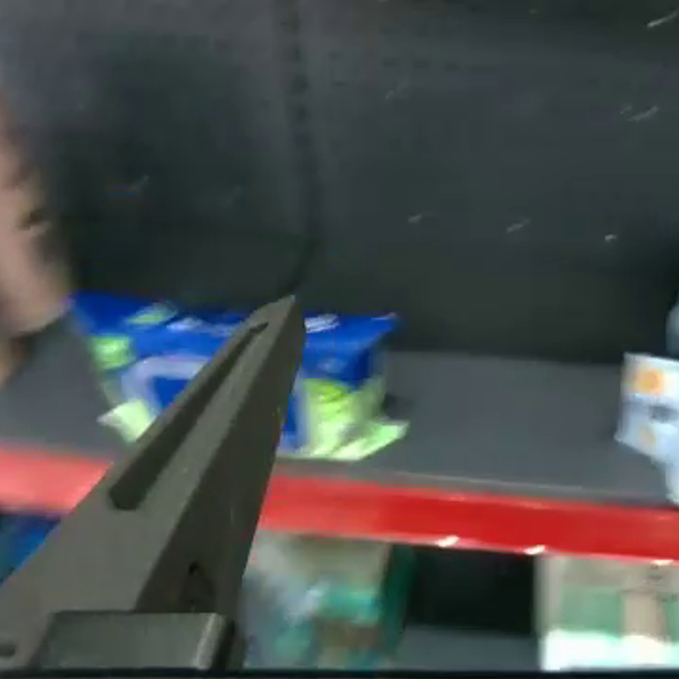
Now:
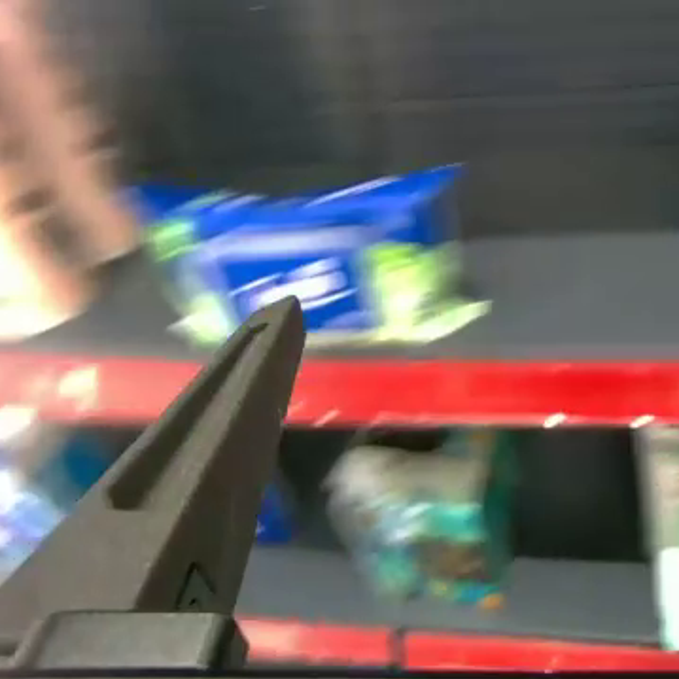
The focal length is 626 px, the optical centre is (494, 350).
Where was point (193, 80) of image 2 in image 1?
[136, 142]
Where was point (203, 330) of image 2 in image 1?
[132, 424]
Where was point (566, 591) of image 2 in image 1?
[455, 663]
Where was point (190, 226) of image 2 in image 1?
[126, 340]
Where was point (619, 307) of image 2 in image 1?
[525, 443]
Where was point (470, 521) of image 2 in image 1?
[365, 605]
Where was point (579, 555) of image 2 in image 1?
[471, 627]
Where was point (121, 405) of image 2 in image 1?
[27, 491]
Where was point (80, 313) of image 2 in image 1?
out of view
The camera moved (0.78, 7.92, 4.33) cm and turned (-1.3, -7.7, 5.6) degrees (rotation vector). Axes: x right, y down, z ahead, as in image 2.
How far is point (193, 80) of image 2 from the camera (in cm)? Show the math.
Match in image 1: (136, 142)
Lens distortion: small
Corrected for the turn = (136, 142) rotated by (1.3, 7.7, -5.6) degrees = (221, 170)
Parallax in y = 170 - 80 = 90 px
Pixels from centre = 170 - 350 = -180 px
Depth = (focal length * move down - pixels from centre * move ahead) / parallax = (626 * 7.92 - (-180) * 4.33) / 90 = (4957.92 - (-779.4)) / 90 = 5737.32 / 90 = 63.7 cm
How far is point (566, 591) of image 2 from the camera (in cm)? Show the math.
Match in image 1: (455, 663)
Lens distortion: small
Corrected for the turn = (455, 663) rotated by (1.3, 7.7, -5.6) degrees = (569, 645)
Parallax in y = 645 - 591 = 54 px
Pixels from centre = 645 - 350 = 295 px
Depth = (focal length * move down - pixels from centre * move ahead) / parallax = (626 * 7.92 - 295 * 4.33) / 54 = (4957.92 - 1277.35) / 54 = 3680.57 / 54 = 68.2 cm
